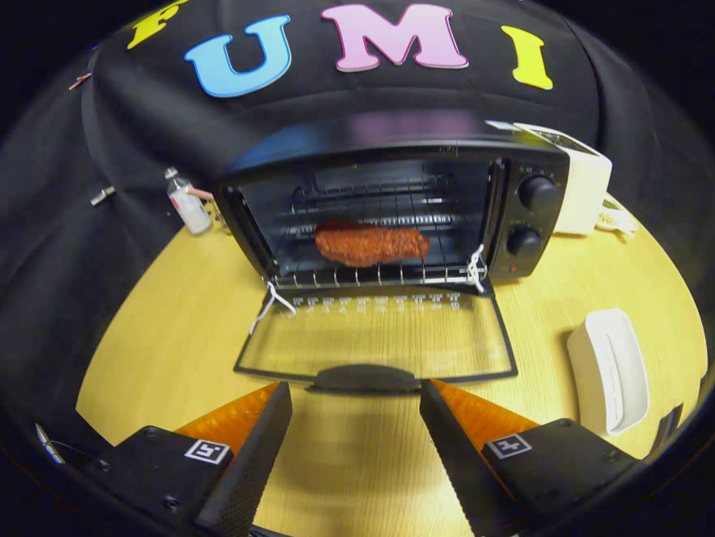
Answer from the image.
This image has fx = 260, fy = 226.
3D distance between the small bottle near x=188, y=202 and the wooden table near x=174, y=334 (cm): 32
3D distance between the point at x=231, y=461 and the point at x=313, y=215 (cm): 34
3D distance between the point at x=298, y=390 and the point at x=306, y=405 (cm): 2
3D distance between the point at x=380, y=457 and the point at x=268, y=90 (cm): 85
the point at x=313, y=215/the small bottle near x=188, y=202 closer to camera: point at x=313, y=215
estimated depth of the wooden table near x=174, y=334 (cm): 32
